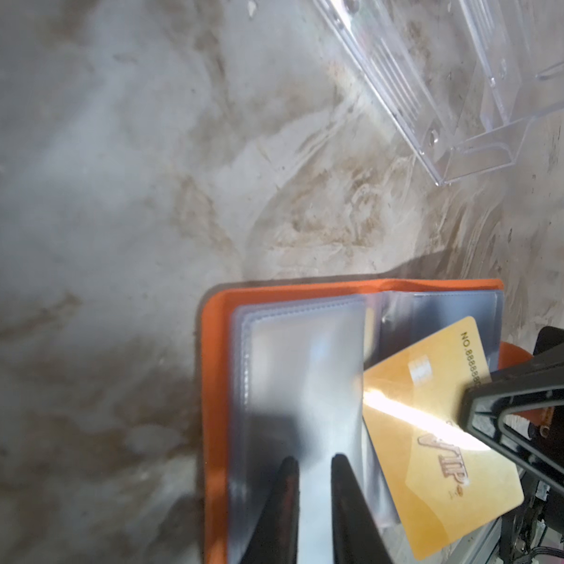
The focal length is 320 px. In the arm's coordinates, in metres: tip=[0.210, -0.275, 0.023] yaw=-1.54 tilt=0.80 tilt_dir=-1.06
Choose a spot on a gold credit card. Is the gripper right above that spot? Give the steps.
Gold credit card: at (431, 469)
Going straight down, the gripper lands at: (279, 456)
Gap right in the picture: about 0.056 m
Gap up in the picture: about -0.018 m
Picture right, in the arm's axes = (cos(yaw), sin(yaw)) = (cos(-1.54), sin(-1.54)) = (0.031, -1.000)
Picture up, in the arm's axes = (-sin(yaw), cos(yaw)) = (1.000, 0.031)
Move = gap right * picture right + gap up * picture up = 0.056 * (0.031, -1.000) + (-0.018) * (1.000, 0.031) = (-0.016, -0.057) m
Target = tip + move = (0.210, -0.275) + (-0.016, -0.057) = (0.194, -0.332) m
Length of the move = sqrt((-0.016)^2 + (-0.057)^2) = 0.059 m
Lined up (within 0.02 m)? 0.059 >= 0.02, so no
